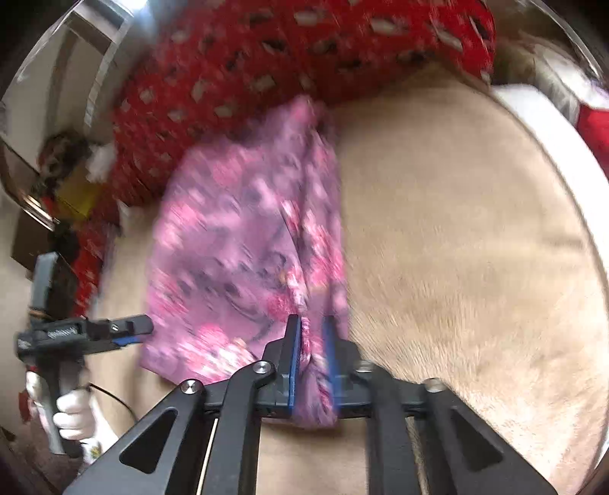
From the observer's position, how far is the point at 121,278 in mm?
398

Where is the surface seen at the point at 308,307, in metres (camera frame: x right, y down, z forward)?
(0.000, 0.023, 0.114)

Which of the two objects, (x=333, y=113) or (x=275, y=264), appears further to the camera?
(x=333, y=113)

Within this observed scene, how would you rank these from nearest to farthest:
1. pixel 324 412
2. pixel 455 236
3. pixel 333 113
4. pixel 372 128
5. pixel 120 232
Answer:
pixel 324 412
pixel 455 236
pixel 372 128
pixel 333 113
pixel 120 232

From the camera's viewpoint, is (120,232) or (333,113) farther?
(120,232)

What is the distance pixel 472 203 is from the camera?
0.108 metres

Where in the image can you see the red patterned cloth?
(266, 57)

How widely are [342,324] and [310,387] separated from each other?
0.041 meters

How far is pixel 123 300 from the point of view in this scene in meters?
0.337

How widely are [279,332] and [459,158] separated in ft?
0.514

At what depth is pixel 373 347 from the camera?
0.115 m

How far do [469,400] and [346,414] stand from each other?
0.066 meters

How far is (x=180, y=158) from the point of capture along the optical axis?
418mm

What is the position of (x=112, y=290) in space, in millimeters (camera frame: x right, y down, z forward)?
(-480, 72, 421)

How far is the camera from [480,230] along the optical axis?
0.333ft

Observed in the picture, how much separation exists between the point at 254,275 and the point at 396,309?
0.083 metres

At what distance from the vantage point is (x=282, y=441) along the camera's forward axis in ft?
0.371

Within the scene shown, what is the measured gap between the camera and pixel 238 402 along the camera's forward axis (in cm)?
5.7
